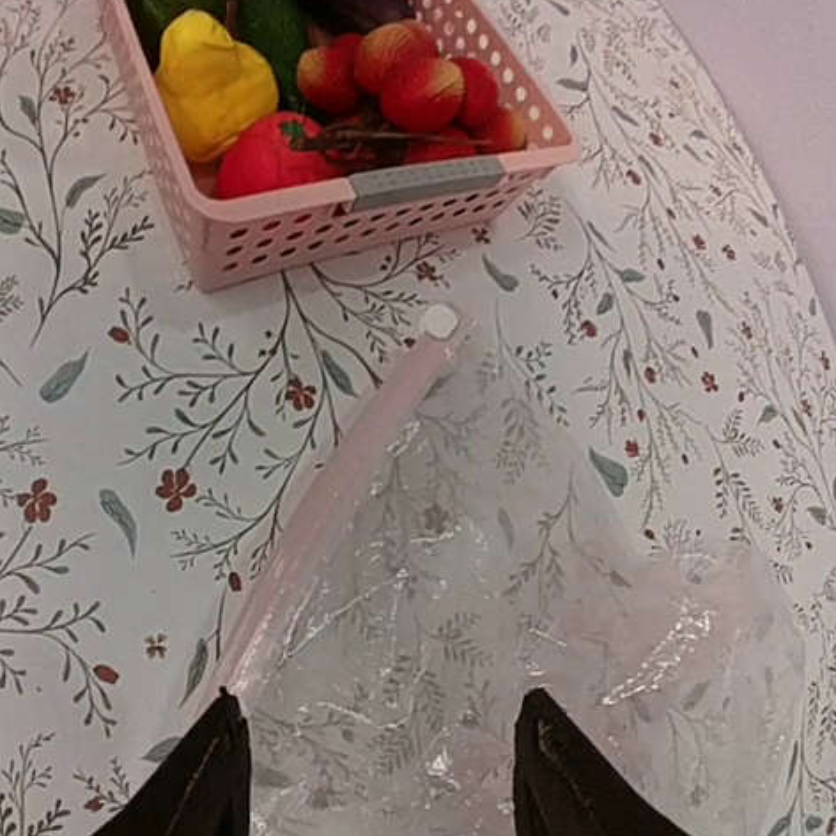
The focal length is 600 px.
If this photo were printed mirror-reversed across a two-page spread, which page would the pink basket @ (x=236, y=241) be on, left or right?
=> Right
If the pink basket @ (x=236, y=241) were pushed sideways toward the image's nearest edge, would it go right or left?
=> Left
